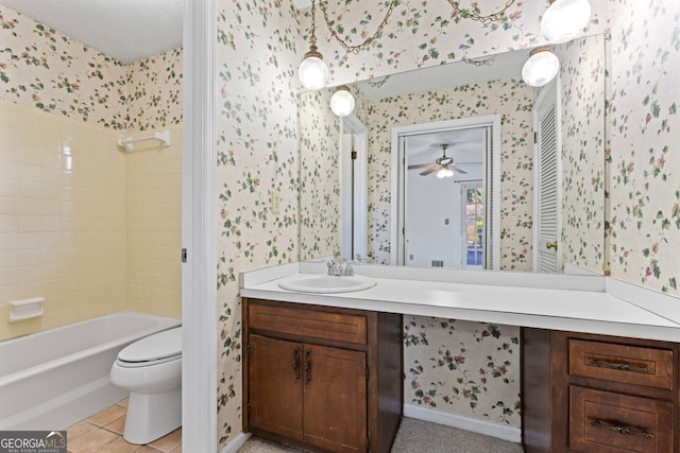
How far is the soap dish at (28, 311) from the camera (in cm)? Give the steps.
Edge pixels: (8, 312), (43, 306)
Real size ≈ 23.9 cm
Apparent size = √((43 − 8)² + (312 − 306)²) = 36 px
Focal length ≈ 320 px
Depth = focal length × real size ÷ apparent size = 320 × 23.9 ÷ 36 = 212.4 cm
